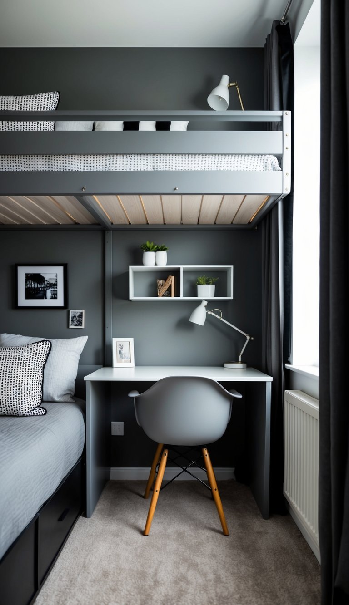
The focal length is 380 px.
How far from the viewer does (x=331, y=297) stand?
1.13 m

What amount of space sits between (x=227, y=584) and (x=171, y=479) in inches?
42.9

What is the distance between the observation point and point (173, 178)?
190 cm

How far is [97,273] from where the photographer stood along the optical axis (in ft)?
8.71

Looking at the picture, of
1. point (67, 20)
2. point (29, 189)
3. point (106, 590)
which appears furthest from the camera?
point (67, 20)

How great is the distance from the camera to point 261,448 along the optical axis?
2.16m

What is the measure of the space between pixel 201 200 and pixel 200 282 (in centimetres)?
59

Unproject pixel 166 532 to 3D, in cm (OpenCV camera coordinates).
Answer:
(-4, 116, 193)

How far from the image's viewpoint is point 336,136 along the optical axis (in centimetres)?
113

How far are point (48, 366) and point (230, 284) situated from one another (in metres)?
1.25

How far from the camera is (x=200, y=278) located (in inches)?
98.9

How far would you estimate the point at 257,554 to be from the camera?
1.74 m

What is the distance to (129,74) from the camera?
8.64ft

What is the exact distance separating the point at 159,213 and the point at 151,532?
176 centimetres

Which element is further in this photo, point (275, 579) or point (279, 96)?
point (279, 96)

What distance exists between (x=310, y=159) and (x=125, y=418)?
201cm

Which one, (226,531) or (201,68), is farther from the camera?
(201,68)

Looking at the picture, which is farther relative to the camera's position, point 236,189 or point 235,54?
point 235,54

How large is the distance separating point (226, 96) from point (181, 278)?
116 cm

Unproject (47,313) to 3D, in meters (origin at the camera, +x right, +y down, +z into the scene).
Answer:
(-0.89, 0.08, 2.66)

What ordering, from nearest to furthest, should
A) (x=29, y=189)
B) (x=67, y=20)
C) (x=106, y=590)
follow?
(x=106, y=590) → (x=29, y=189) → (x=67, y=20)

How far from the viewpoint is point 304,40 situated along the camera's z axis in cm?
214

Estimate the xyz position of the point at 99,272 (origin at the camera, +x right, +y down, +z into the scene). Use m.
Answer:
(-0.52, -0.21, 2.66)
